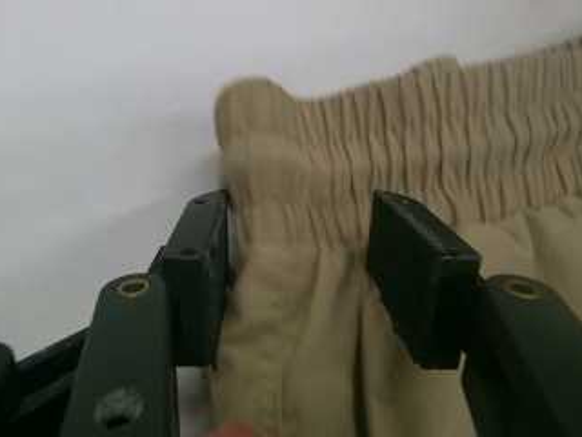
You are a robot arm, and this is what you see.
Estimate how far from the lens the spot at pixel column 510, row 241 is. Maybe 17 cm.
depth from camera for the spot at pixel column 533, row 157 Depth: 18 cm.
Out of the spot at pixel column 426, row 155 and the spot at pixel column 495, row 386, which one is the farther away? The spot at pixel column 426, row 155 is more distant.
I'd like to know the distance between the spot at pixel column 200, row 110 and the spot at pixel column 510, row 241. About 14 cm, straight-line.
